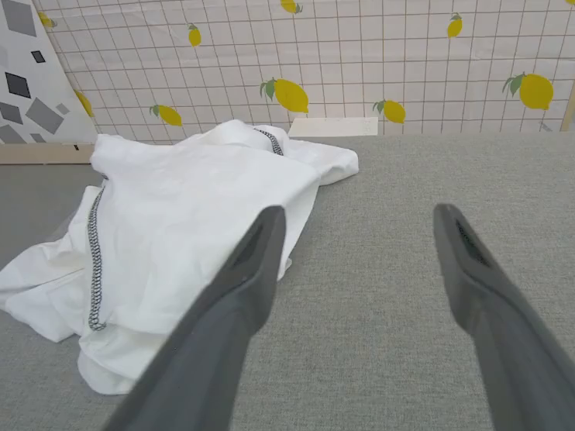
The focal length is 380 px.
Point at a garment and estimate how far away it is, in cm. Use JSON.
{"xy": [174, 235], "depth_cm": 22.1}
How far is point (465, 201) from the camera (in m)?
0.33
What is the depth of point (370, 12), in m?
0.81
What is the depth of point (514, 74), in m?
0.87
